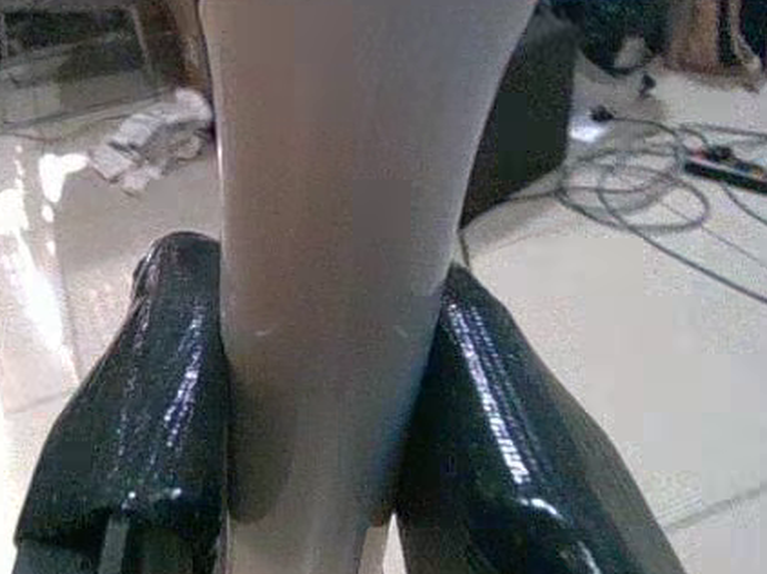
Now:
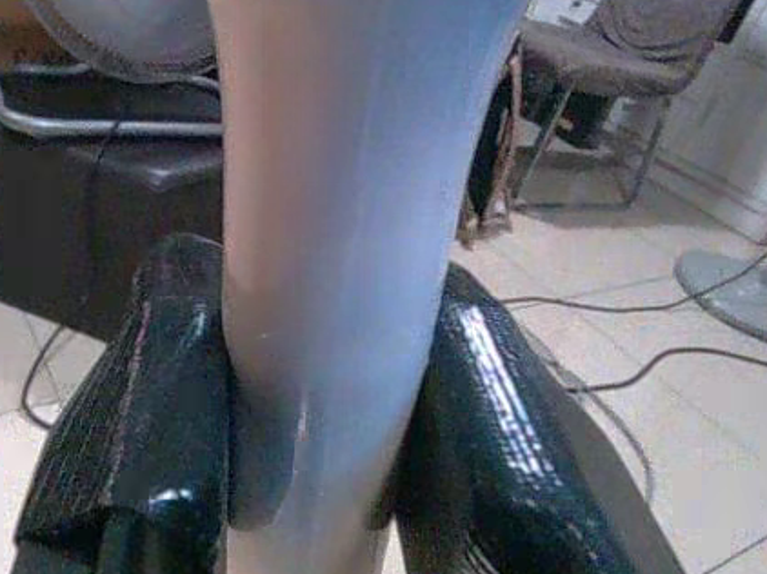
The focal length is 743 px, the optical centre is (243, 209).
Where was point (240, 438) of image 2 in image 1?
on the gripper
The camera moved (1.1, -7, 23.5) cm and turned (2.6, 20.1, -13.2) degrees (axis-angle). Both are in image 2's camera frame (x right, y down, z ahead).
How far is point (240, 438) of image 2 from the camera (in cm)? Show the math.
Same point in image 1: it moves with the camera, so can't triangulate
Estimated depth ~ 7.0 cm
